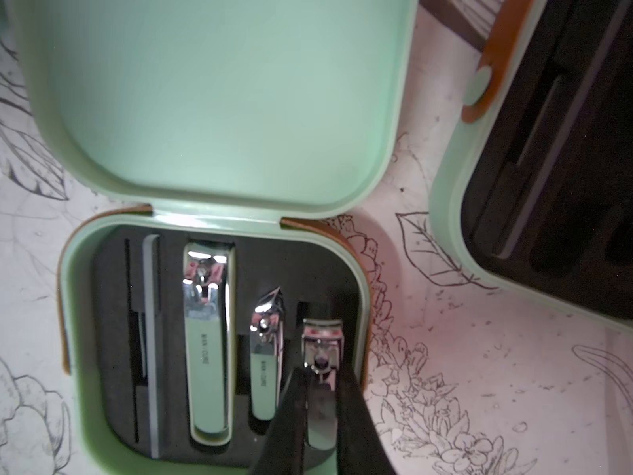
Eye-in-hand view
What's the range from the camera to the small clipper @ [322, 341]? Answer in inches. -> I'd say 3.6 in.
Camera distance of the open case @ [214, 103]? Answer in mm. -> Approximately 83 mm.
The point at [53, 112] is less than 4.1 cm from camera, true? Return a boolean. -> False
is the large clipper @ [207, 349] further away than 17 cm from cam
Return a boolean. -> False
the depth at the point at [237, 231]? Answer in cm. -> 9.2 cm, roughly.
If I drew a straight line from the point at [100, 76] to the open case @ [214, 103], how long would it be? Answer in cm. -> Close to 3.3 cm.
